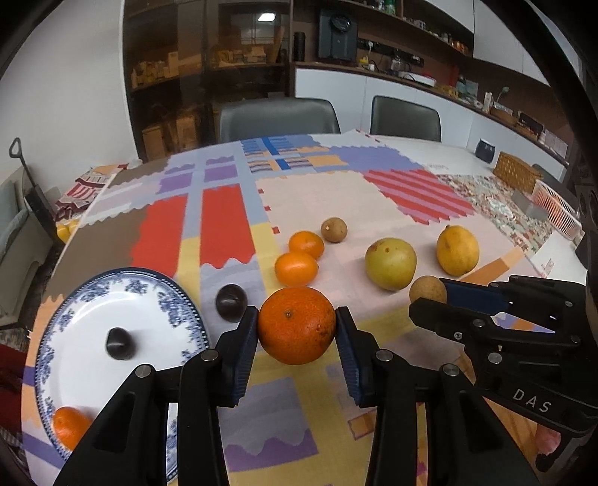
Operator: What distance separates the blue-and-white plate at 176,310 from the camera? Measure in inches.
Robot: About 6.8 inches.
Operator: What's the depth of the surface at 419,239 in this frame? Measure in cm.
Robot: About 26.8 centimetres.
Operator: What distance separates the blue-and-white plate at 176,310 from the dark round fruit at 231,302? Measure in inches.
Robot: About 2.1 inches.
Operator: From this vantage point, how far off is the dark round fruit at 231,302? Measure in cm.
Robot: About 17.2 centimetres.
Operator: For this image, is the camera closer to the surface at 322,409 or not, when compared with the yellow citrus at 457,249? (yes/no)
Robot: Yes.
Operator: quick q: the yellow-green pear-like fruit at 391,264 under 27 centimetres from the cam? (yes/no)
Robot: Yes.
